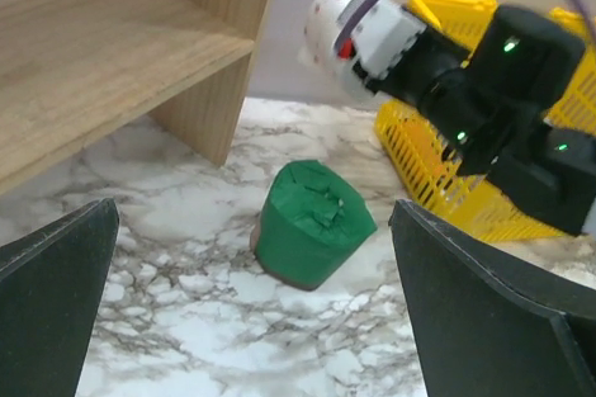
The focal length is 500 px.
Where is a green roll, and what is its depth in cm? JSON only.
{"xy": [316, 220], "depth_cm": 52.5}
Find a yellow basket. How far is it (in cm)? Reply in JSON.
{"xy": [468, 202], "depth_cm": 63.1}
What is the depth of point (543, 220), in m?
0.378
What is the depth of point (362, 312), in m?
0.601
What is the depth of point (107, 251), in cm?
14.7
